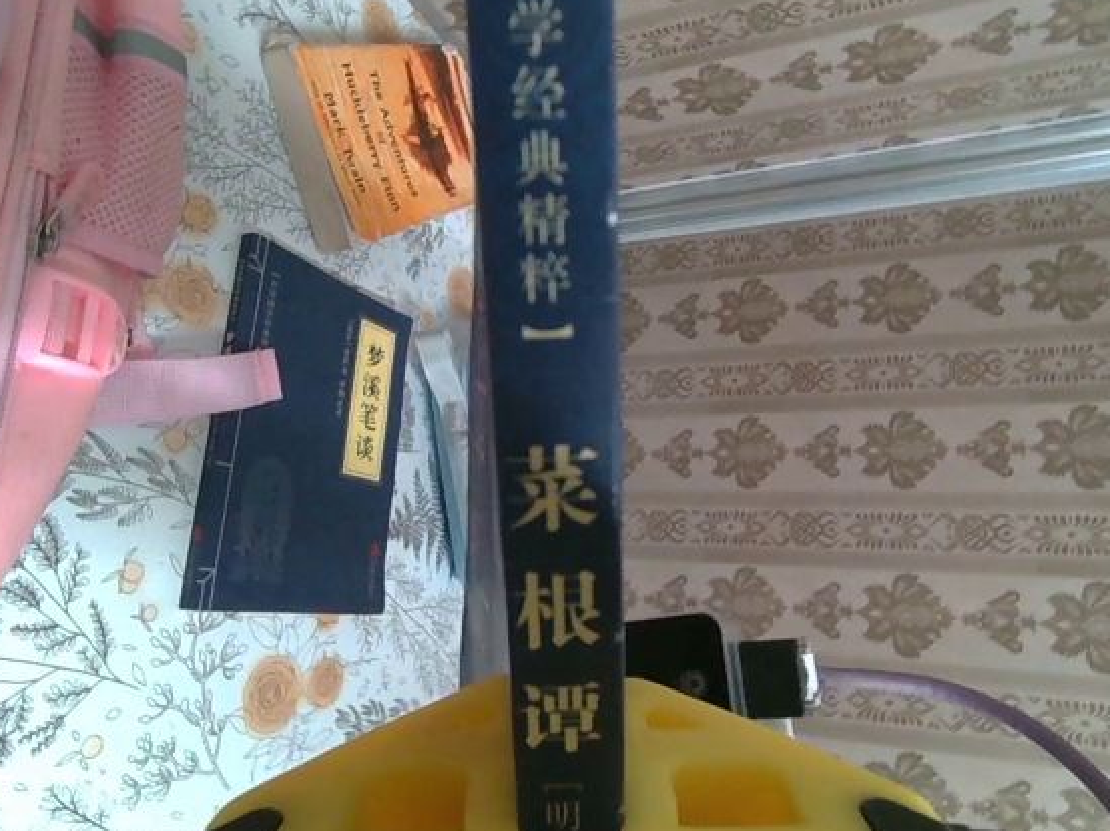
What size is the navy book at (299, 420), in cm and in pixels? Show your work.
True size ≈ 18.3 cm
Edges: (281, 610), (314, 266)
Apparent size = √((314 - 281)² + (610 - 266)²) = 346 px
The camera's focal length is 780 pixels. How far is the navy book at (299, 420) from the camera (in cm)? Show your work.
Depth = focal length × true size / apparent size = 780 × 18.3 / 346 = 41.3 cm
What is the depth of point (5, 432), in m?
0.241
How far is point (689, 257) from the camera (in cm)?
80.6
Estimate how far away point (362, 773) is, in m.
0.070
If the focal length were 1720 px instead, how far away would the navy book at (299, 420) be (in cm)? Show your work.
Depth = focal length × true size / apparent size = 1720 × 18.3 / 346 = 91.0 cm
